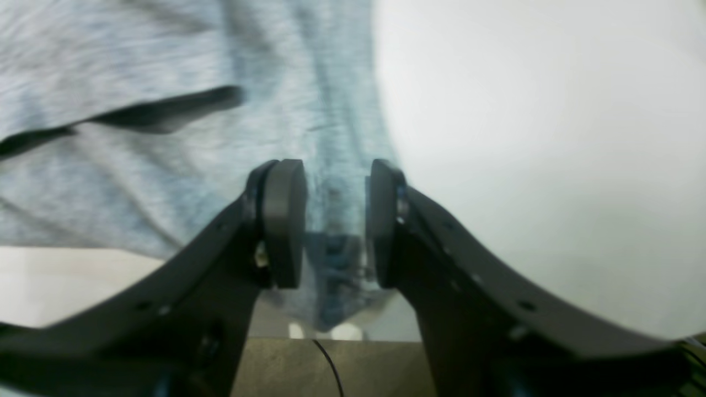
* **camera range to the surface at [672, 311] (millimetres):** 169
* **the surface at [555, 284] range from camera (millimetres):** 160
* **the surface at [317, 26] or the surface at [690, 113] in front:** surface at [317, 26]
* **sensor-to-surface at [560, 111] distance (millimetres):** 144
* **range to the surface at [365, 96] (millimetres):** 127
